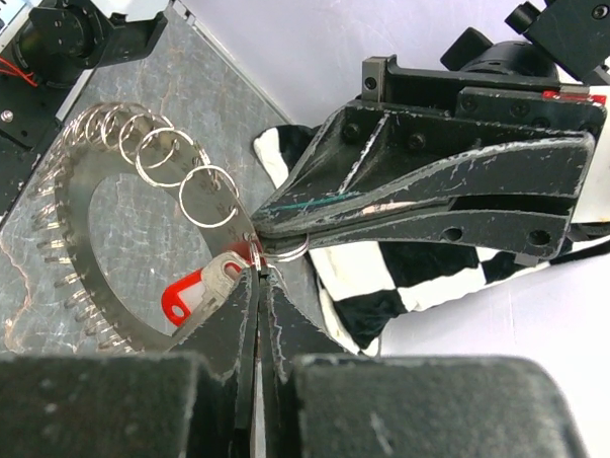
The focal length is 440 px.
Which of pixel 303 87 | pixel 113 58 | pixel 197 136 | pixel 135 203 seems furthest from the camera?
pixel 303 87

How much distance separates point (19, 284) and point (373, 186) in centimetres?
35.8

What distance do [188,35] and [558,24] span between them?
547 millimetres

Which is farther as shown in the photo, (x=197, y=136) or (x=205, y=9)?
(x=205, y=9)

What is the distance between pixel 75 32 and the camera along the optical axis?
345mm

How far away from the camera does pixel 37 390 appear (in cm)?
3.1

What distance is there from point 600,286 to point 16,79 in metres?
0.884

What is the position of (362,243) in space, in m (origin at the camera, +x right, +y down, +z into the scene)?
(0.088, 0.023, 0.693)

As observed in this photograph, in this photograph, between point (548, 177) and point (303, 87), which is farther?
point (303, 87)

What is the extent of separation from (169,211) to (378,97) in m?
0.391

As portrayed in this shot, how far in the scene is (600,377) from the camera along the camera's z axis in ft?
2.312

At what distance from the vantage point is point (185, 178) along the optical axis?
0.527 feet

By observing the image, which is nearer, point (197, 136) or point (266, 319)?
point (266, 319)

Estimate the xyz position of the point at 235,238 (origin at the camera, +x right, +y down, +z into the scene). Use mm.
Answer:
(-26, 4, 159)

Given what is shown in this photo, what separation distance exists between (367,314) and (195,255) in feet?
1.068

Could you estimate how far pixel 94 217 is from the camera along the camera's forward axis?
450 mm

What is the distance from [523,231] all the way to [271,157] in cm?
55.3

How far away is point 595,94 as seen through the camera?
0.168 metres

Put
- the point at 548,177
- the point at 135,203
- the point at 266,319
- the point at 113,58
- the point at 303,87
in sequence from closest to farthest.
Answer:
the point at 266,319
the point at 548,177
the point at 113,58
the point at 135,203
the point at 303,87

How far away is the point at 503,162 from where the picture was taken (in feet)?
0.540

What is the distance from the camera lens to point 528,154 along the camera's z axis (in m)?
0.162

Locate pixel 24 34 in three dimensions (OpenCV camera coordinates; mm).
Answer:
(-268, -186, 391)

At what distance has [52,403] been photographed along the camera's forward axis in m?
0.030
